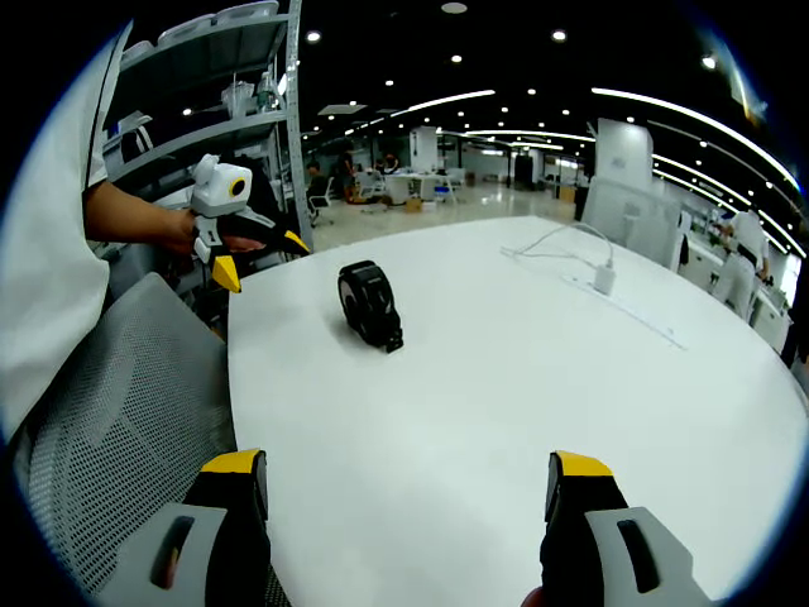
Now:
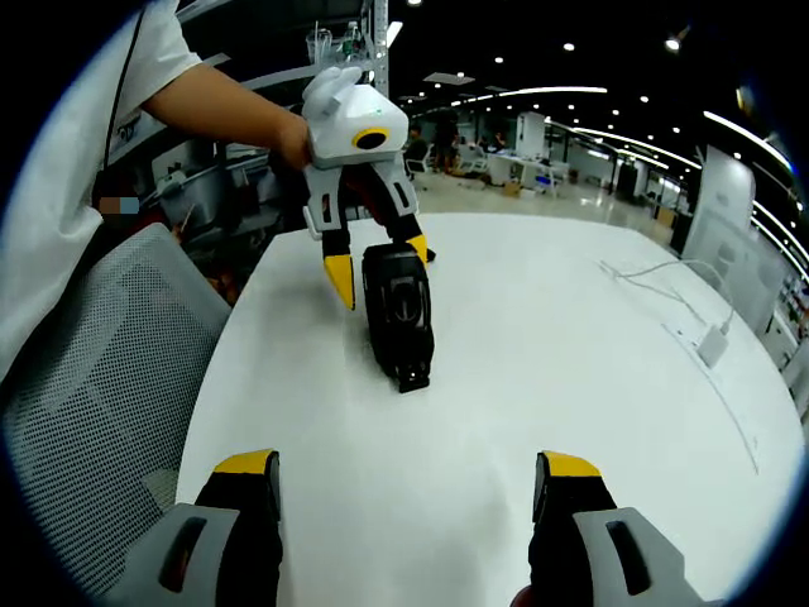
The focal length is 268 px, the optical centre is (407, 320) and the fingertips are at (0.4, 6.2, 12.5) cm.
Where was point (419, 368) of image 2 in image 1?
[395, 335]
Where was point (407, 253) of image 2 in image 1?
[371, 266]
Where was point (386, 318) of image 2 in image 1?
[369, 306]
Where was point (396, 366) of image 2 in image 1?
[380, 336]
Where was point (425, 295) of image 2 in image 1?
[388, 288]
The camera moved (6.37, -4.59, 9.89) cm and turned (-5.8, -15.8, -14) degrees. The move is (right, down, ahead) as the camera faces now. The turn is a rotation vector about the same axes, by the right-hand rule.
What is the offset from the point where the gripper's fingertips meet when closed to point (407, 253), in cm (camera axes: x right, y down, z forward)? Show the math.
In image 1: (371, 266)
Lens distortion: small
With the camera's turn undone = (371, 266) rotated by (5.8, 15.8, 14) degrees = (463, 238)
Disparity in x = 463 - 407 = 56 px
Pixels from centre = 463 - 407 = 56 px
Depth = (focal length · move right - pixels from centre · move ahead) / disparity = (268 · 6.37 - 56 · 9.89) / 56 = (1707.16 - 553.84) / 56 = 1153.32 / 56 = 20.6 cm
Right of the camera = (x - centre x) · depth / focal length = (407 - 407) · 20.6 / 268 = 0.0 cm
Down from the camera = (y - centre y) · depth / focal length = (253 - 320) · 20.6 / 268 = -5.2 cm
From the fingertips = (right, down, depth) - fingertips = (0.0, -5.2, 20.6) - (0.4, 6.2, 12.5) = (-0.4, -11.4, 8.1) cm
Between the fingers? no
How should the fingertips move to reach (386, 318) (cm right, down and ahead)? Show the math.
In image 1: (369, 306)
Lens distortion: small
With the camera's turn undone = (369, 306) rotated by (5.8, 15.8, 14) degrees = (451, 279)
Disparity in x = 451 - 386 = 65 px
Pixels from centre = 451 - 407 = 44 px
Depth = (focal length · move right - pixels from centre · move ahead) / disparity = (268 · 6.37 - 44 · 9.89) / 65 = (1707.16 - 435.16) / 65 = 1272 / 65 = 19.6 cm
Right of the camera = (x - centre x) · depth / focal length = (386 - 407) · 19.6 / 268 = -1.5 cm
Down from the camera = (y - centre y) · depth / focal length = (318 - 320) · 19.6 / 268 = -0.1 cm
From the fingertips = (right, down, depth) - fingertips = (-1.5, -0.1, 19.6) - (0.4, 6.2, 12.5) = (-1.9, -6.3, 7.1) cm
Between the fingers? no
